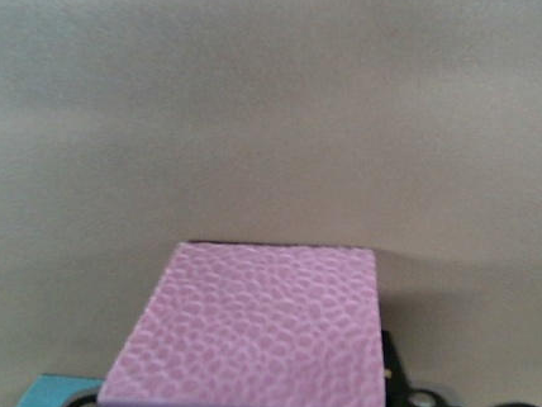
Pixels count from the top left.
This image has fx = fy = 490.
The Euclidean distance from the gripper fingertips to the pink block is 6 centimetres.
